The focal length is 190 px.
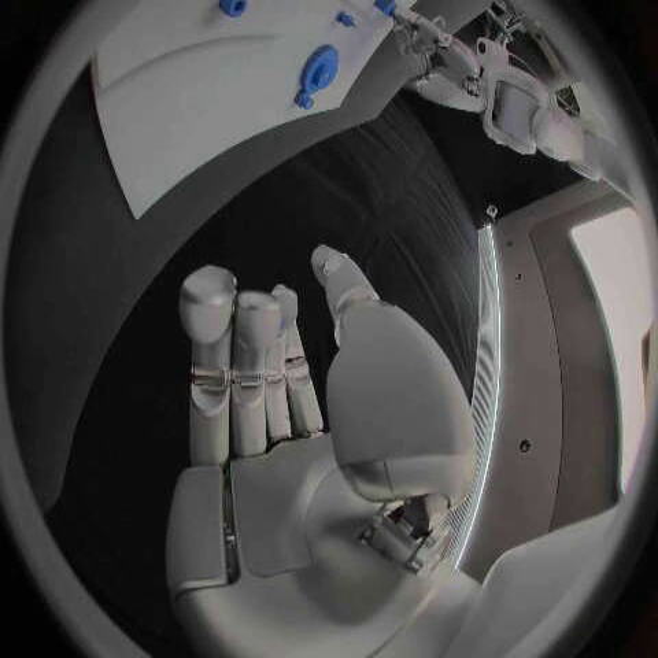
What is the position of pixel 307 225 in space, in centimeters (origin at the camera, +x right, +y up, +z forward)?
(-6.4, 33.7, 70.3)

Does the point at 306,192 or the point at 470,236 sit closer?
the point at 306,192

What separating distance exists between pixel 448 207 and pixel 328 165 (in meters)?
1.540

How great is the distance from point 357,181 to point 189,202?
94.4 centimetres

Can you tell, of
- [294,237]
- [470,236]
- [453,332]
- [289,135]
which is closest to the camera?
[289,135]

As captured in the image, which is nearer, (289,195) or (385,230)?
(289,195)

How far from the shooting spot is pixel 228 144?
0.507ft

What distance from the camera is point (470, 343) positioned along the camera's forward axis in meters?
1.453

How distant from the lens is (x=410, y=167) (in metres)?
1.215

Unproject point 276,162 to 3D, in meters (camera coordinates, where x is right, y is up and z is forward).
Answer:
(-0.090, 0.256, 0.293)

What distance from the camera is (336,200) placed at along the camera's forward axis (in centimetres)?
79.5

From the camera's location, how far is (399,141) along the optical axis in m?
1.203

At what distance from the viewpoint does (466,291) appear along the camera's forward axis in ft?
4.922

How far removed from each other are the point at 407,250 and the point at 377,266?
32.2 centimetres

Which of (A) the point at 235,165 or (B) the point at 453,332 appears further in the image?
(B) the point at 453,332

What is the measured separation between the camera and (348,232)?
2.672ft

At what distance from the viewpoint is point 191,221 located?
0.665 feet

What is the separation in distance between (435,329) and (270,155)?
1226 millimetres

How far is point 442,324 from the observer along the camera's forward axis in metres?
1.170

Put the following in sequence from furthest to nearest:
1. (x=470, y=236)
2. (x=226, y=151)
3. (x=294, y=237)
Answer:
1. (x=470, y=236)
2. (x=294, y=237)
3. (x=226, y=151)

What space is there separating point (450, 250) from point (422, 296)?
734 mm

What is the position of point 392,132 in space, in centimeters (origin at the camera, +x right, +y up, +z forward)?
(59.1, 135.0, 117.2)

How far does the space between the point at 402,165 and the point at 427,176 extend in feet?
1.416
